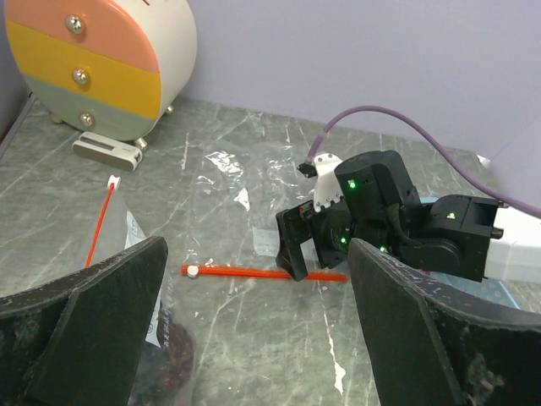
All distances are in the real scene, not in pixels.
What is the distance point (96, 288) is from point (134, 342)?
0.037m

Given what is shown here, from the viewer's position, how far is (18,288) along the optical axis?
0.406m

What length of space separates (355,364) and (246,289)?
0.614 feet

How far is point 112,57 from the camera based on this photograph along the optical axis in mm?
461

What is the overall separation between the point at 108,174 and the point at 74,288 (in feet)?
1.703

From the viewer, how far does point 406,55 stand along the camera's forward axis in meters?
0.706

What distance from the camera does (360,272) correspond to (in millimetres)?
128

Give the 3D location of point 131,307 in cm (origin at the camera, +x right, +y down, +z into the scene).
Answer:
(-4.8, 3.5, 11.4)

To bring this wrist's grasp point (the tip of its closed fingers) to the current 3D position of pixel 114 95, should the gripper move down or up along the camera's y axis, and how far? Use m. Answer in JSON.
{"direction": "up", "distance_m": 0.187}

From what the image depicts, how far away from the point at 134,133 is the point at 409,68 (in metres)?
0.596

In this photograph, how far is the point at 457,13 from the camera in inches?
25.26

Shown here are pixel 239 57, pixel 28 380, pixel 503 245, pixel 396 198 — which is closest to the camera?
pixel 28 380

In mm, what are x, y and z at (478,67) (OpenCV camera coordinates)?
(472, -313, 741)

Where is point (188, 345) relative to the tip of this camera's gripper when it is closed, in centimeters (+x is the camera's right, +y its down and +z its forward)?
(-8.6, 12.7, 19.4)

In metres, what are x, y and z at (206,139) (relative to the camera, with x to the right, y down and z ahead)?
(-0.128, -0.135, 0.674)

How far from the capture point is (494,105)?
830 mm

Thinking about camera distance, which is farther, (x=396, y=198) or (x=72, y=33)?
(x=72, y=33)

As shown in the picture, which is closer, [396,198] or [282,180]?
[396,198]

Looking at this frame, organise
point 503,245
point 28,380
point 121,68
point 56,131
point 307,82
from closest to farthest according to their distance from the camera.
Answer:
point 28,380, point 503,245, point 121,68, point 56,131, point 307,82

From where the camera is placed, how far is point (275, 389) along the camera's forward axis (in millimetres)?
416

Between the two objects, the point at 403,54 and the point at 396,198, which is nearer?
the point at 396,198

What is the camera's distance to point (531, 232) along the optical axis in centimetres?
28.7

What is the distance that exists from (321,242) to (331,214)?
40mm

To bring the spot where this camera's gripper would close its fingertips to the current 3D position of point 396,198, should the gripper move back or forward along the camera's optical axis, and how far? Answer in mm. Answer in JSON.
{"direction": "forward", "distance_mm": 193}

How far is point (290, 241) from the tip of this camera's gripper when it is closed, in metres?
0.293

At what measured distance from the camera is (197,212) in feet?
1.816

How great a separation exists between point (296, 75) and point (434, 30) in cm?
29.3
